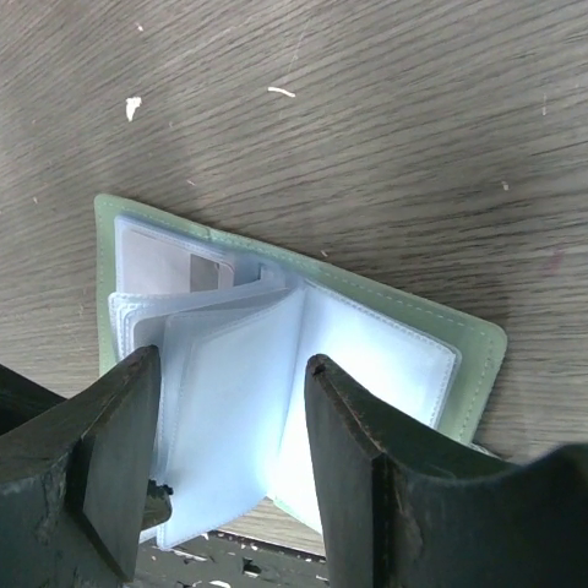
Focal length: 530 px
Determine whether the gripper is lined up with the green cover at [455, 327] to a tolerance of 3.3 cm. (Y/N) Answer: N
